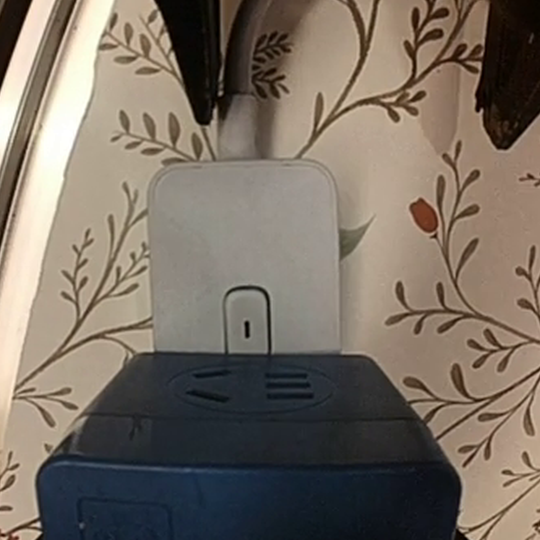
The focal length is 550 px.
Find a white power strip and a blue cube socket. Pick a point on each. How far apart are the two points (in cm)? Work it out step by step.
White power strip: pixel (244, 234), depth ≈ 12.4 cm
Blue cube socket: pixel (232, 501), depth ≈ 6.6 cm
Gap across the image ≈ 3.6 cm
Depth gap = 12.4 - 6.6 = 5.8 cm
Distance = sqrt(gap across the image^2 + depth gap^2) = sqrt(3.6^2 + 5.8^2) = 6.8 cm
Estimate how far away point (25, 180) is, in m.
0.155
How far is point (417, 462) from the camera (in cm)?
6.6
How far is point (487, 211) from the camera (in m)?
0.155
